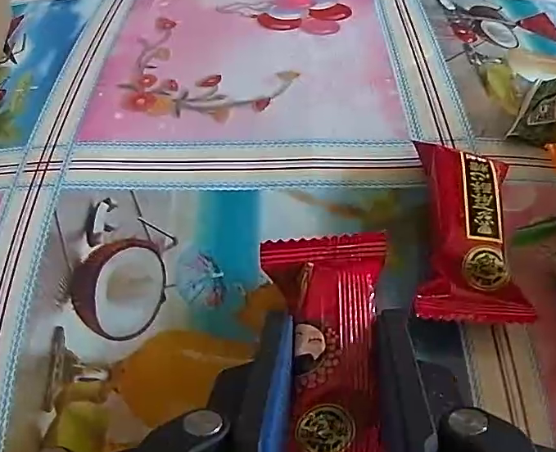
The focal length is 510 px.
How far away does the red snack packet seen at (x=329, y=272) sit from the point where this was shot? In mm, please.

~126mm

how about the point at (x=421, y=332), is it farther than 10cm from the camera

yes

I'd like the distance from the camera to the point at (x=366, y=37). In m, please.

~0.218m

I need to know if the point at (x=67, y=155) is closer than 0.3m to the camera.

yes

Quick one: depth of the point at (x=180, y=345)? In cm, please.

~13.5cm

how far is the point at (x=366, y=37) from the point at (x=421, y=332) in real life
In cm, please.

~14.3cm

